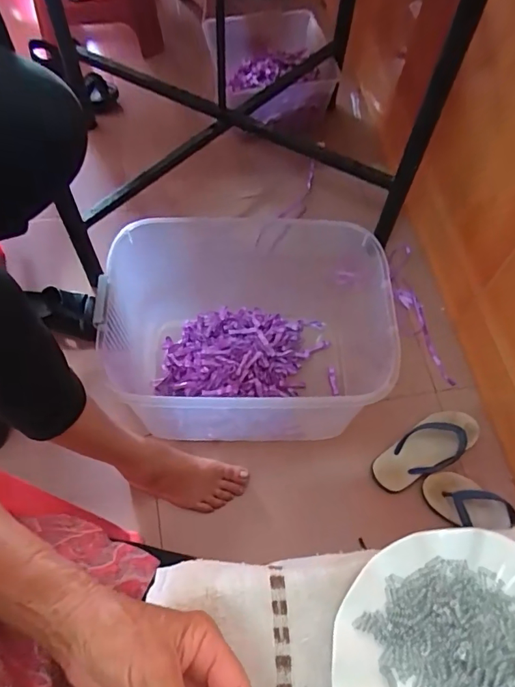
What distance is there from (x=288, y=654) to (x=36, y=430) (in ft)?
1.54

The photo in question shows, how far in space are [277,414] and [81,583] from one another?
0.58m

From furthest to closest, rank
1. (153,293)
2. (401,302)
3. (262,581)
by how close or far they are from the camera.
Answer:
1. (401,302)
2. (153,293)
3. (262,581)

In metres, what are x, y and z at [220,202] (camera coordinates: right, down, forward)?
(-0.102, -0.348, 1.313)

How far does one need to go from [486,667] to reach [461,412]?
26.97 inches

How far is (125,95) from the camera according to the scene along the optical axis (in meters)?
1.37

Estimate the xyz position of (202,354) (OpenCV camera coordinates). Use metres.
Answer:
(-0.115, 0.038, 0.948)

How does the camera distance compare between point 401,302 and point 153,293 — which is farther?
point 401,302

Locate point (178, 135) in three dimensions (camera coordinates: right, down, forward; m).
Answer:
(-0.196, -0.481, 1.234)

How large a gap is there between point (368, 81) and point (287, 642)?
161.4 centimetres

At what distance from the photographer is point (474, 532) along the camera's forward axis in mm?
324

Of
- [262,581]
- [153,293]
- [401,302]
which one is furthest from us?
[401,302]

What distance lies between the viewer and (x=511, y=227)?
0.94 meters

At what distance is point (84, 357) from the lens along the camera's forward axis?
1.01 m

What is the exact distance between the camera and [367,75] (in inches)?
60.27

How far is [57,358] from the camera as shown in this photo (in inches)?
23.61

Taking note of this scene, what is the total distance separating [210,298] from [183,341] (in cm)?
10.6

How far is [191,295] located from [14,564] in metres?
0.74

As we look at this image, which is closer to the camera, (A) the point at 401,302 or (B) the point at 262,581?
(B) the point at 262,581

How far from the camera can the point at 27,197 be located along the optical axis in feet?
2.17

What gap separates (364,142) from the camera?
152.7cm

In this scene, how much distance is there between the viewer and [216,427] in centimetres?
85.1
